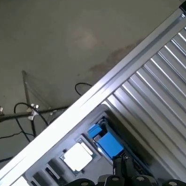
Verify: width of the chip @ [77, 158] > 70 mm?
Answer:
No
In this image, which is closer: the disk @ [107, 143] or the chip @ [77, 158]?
Answer:
The disk is closest.
The disk @ [107, 143] from the chip @ [77, 158], distance? No need to be exact.
Answer:
The distance is about 158 mm.
